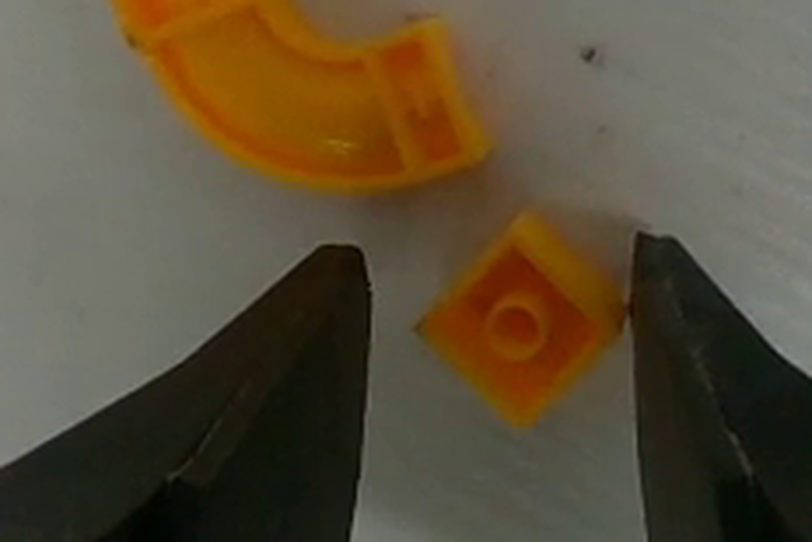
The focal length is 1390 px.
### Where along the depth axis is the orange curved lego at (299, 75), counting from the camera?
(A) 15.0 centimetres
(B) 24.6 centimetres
(A)

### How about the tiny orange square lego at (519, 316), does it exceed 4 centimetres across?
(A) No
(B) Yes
(A)

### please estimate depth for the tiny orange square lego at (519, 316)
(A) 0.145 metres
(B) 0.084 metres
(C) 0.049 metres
(A)

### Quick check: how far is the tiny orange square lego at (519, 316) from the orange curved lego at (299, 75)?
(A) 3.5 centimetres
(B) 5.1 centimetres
(A)

